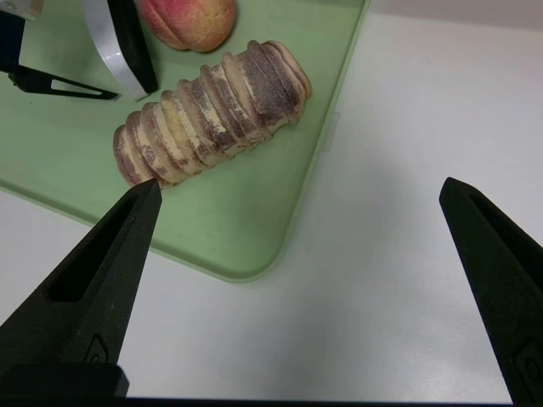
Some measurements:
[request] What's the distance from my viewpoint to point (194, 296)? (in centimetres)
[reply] 27.0 centimeters
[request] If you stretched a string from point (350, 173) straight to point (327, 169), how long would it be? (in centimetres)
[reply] 1.7 centimeters
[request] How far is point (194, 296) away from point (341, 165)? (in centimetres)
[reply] 14.3 centimeters
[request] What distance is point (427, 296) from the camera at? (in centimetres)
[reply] 22.9 centimeters
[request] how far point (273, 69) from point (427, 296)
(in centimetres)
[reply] 17.7 centimeters
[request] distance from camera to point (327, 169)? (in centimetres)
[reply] 26.3 centimeters
